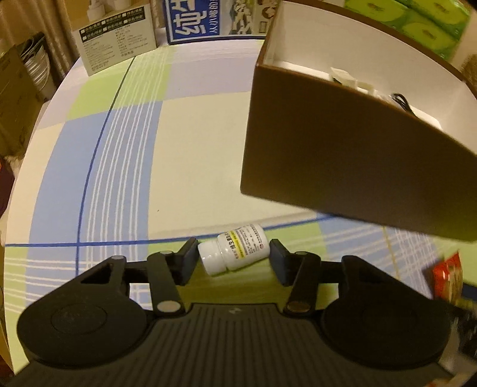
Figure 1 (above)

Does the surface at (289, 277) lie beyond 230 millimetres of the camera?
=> No
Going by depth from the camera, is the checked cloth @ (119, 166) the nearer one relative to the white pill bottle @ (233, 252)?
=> No
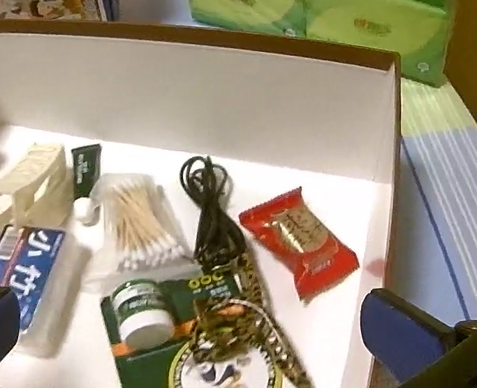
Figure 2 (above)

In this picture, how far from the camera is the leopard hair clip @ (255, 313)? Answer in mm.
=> Approx. 317 millimetres
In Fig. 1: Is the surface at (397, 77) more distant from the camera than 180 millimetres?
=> Yes
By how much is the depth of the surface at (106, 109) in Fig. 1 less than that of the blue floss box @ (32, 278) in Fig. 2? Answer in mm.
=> 73 millimetres
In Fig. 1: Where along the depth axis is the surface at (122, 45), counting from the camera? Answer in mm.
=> Approx. 269 millimetres
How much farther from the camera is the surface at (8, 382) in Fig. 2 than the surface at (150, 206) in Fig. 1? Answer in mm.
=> 114 millimetres
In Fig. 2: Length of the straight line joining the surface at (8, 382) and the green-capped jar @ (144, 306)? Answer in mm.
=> Approx. 105 millimetres
